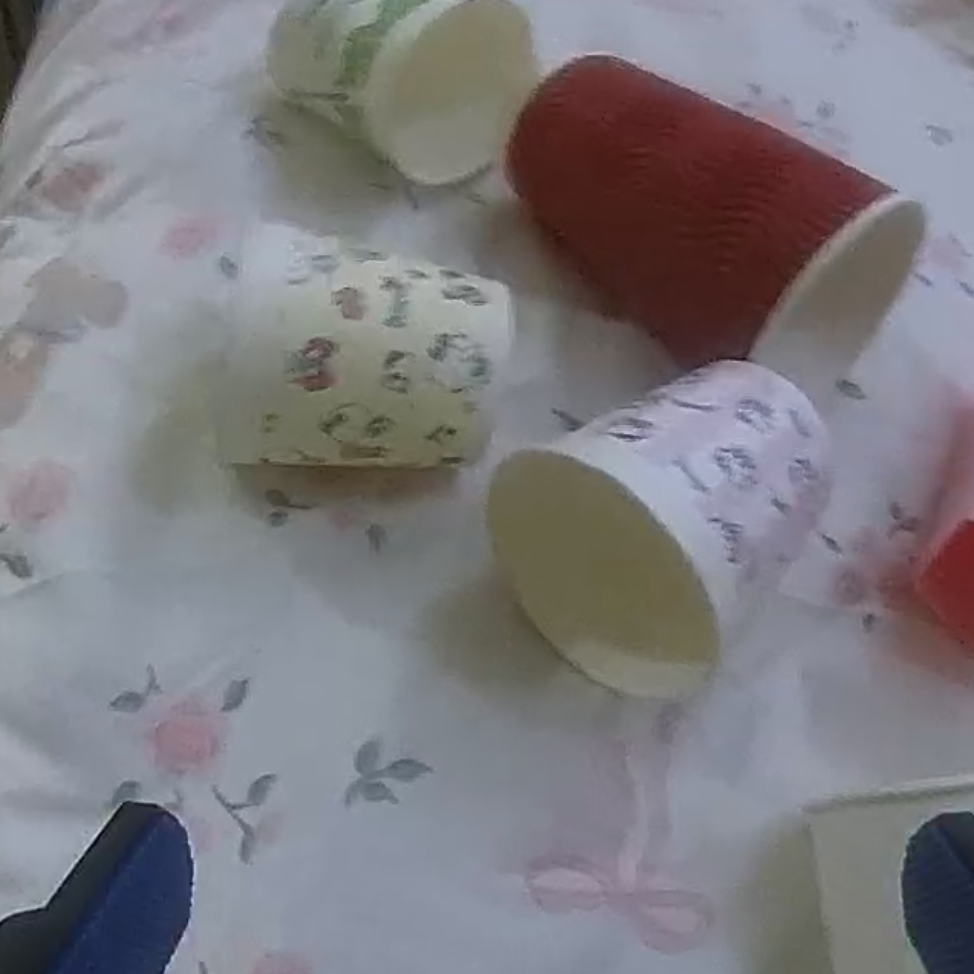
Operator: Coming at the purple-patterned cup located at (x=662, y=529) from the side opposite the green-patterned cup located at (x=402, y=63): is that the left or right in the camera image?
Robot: Right.
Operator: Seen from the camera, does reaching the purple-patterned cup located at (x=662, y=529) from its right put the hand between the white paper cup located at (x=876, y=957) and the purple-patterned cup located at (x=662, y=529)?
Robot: Yes.
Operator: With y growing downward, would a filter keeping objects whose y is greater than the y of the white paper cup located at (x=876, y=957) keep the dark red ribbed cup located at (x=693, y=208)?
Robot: No.
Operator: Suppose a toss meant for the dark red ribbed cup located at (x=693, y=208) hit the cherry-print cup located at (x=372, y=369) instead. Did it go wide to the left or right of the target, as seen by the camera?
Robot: Left.
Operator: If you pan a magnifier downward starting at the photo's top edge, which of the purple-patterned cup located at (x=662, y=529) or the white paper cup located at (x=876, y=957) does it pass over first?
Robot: The purple-patterned cup.
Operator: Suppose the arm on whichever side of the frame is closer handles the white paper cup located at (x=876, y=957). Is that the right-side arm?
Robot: Yes.
